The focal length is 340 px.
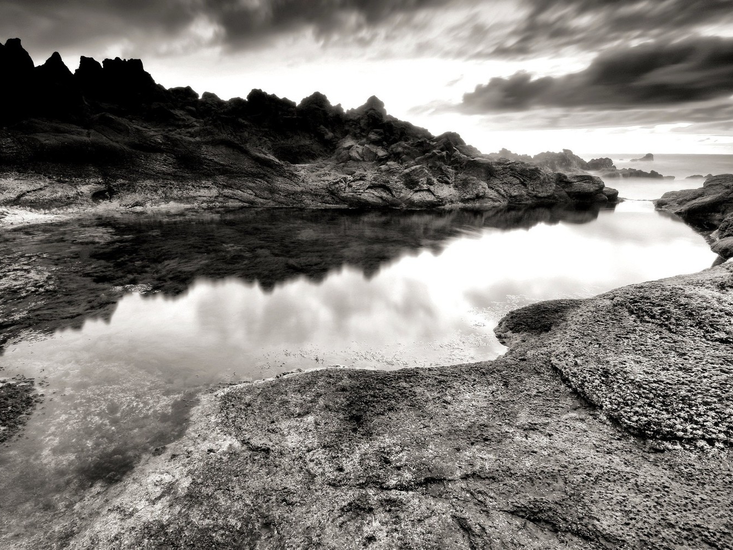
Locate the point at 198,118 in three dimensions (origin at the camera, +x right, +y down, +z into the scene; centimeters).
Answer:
(-2578, -2382, 4906)

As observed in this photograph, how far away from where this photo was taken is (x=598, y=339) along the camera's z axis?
769 centimetres

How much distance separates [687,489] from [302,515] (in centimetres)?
468

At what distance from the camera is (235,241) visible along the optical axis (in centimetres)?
2298

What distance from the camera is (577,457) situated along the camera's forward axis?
16.3ft

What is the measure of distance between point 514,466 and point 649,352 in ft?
13.2

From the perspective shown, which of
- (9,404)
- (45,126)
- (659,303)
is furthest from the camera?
(45,126)

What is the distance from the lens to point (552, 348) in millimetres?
8036

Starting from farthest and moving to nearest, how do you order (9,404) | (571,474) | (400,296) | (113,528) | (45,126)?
1. (45,126)
2. (400,296)
3. (9,404)
4. (571,474)
5. (113,528)

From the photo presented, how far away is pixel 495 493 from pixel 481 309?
30.8 ft

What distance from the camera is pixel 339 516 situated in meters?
4.20

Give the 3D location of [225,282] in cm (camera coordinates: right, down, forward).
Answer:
(-659, 35, 1507)

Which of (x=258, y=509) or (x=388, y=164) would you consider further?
(x=388, y=164)

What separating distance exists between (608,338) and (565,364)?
122 centimetres

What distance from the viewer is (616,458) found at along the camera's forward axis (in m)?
4.98

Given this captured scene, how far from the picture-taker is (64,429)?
5.71 meters

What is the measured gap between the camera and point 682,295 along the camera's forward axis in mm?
8062

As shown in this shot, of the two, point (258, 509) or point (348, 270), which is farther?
point (348, 270)

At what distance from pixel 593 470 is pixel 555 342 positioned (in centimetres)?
396

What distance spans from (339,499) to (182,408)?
3.99 m

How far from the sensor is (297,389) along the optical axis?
6736 mm

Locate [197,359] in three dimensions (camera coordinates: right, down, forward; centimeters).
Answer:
(-459, 226, 869)
